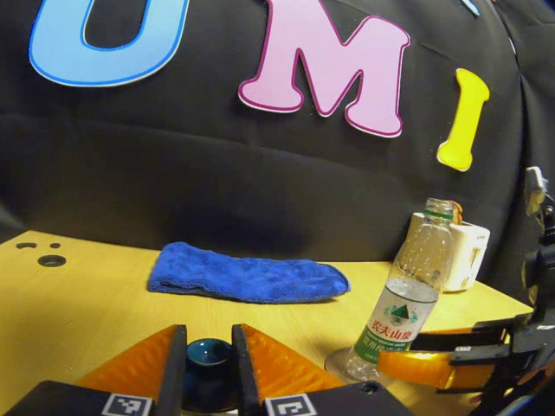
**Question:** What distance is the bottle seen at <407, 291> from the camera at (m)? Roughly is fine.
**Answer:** Around 0.23 m

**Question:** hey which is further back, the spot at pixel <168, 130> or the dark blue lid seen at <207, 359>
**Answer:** The spot at pixel <168, 130>

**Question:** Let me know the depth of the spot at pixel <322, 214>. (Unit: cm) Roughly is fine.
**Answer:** Around 57 cm

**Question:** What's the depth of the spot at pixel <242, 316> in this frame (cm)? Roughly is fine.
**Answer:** Around 37 cm

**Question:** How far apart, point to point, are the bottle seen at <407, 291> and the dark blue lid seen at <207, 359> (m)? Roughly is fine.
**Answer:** Around 0.19 m

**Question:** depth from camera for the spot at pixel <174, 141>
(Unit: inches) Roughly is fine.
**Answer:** Around 17 in

